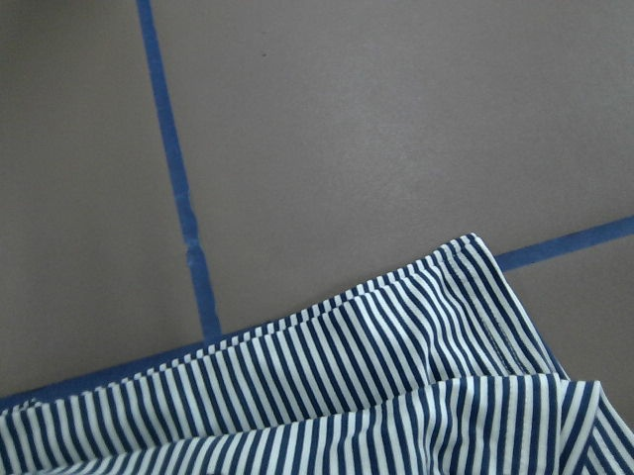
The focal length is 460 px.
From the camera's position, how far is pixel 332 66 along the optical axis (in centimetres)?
30.9

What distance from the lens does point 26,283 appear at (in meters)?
0.26

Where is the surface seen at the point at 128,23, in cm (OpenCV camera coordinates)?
(-13.9, -15.5, 33.4)

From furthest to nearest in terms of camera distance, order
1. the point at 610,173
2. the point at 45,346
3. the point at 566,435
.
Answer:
the point at 610,173 → the point at 45,346 → the point at 566,435

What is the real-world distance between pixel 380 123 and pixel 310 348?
0.487 feet

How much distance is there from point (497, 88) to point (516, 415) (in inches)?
7.87

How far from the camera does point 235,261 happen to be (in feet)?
0.84

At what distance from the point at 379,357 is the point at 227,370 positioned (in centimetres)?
7.5

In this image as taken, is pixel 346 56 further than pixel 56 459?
Yes

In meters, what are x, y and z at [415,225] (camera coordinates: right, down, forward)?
(0.055, -0.006, 0.260)

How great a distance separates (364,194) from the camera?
27.0cm

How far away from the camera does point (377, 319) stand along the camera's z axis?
0.754 ft

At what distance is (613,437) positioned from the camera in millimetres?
203

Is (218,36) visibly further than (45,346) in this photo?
Yes

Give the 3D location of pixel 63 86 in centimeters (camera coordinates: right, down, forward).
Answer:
(-17.4, -10.2, 31.2)

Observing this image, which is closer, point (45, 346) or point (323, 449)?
point (323, 449)

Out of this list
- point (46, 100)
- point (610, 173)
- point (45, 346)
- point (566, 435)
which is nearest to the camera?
point (566, 435)

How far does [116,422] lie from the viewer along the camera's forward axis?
0.711 ft

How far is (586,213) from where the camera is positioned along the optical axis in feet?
0.85

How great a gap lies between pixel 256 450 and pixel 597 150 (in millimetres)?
255

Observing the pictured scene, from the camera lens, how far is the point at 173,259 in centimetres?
25.8

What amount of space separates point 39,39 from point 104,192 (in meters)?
0.15

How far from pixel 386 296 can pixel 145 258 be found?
0.447 ft
